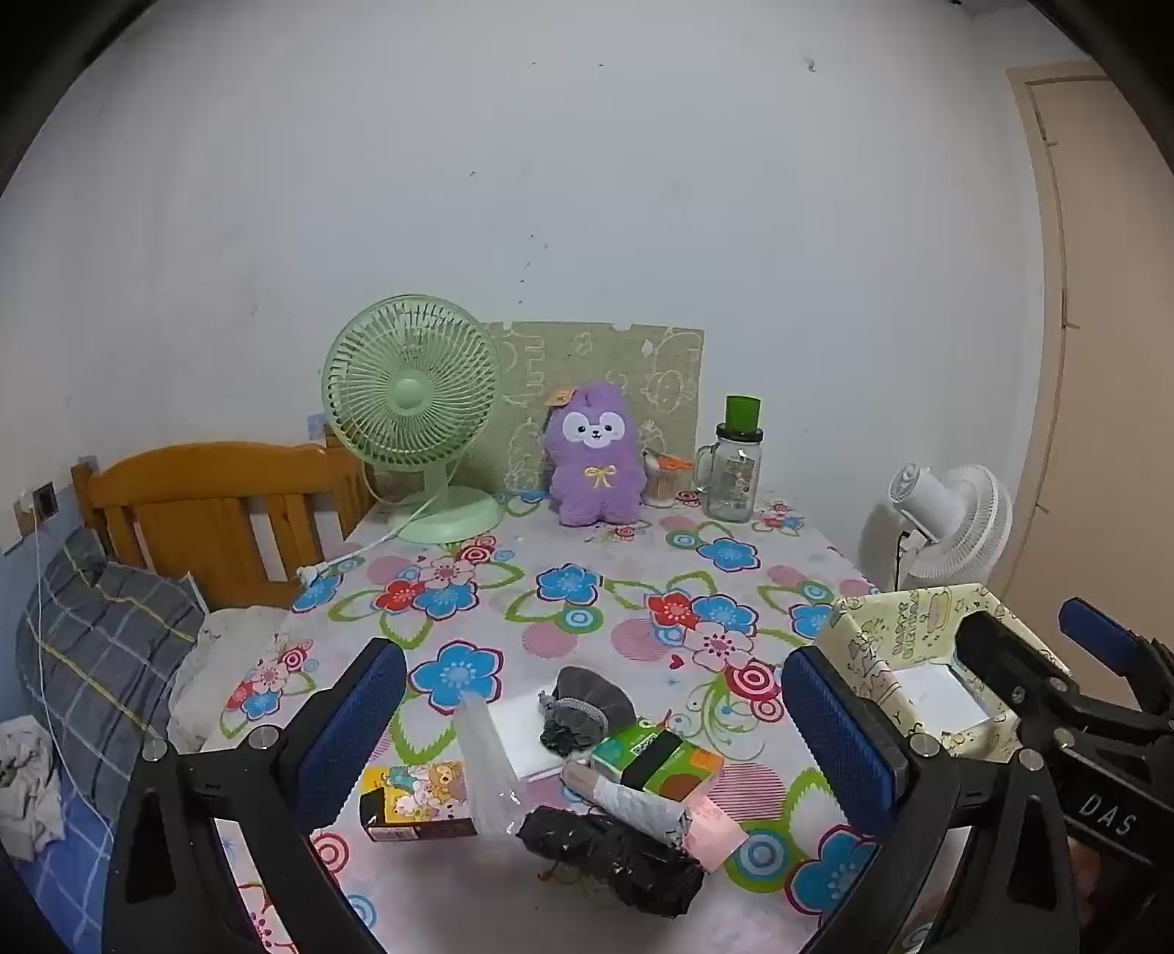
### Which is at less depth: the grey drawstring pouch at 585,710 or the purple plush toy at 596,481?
The grey drawstring pouch is nearer the lens.

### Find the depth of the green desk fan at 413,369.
It's about 18.1 inches away.

